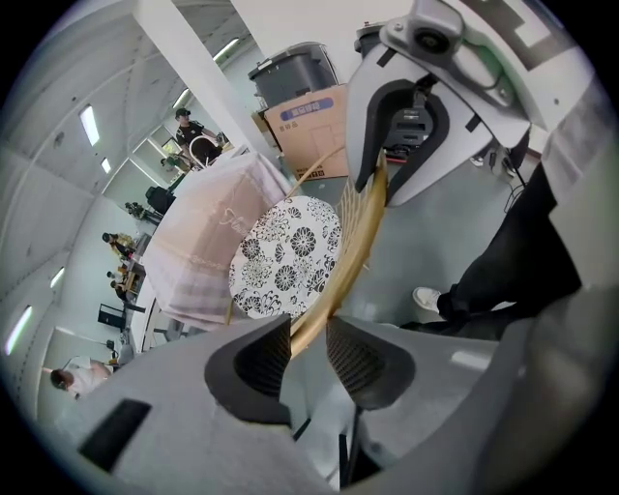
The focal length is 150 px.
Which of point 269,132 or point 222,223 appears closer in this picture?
point 222,223

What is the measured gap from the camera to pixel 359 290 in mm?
750

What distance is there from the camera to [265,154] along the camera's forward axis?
1379 mm

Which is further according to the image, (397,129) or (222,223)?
(397,129)

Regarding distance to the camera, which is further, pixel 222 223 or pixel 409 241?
pixel 409 241

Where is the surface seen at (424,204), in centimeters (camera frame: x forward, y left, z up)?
(82.3, -77.4, 27.1)

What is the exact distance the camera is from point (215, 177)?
1.725 feet

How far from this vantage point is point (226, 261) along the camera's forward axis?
0.44 metres

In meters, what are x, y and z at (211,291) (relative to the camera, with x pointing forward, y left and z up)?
(0.403, 0.314, -0.151)

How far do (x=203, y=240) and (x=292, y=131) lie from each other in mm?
1041

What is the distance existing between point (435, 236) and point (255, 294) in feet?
3.20

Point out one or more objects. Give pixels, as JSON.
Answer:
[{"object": "gold back rail", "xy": [354, 242]}]

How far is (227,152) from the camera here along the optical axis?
4.253 feet

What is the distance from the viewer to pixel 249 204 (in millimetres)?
488

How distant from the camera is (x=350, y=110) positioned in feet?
0.28

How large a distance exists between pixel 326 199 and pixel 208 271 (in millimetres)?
982

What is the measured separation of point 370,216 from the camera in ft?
0.34

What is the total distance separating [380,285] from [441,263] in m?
0.37
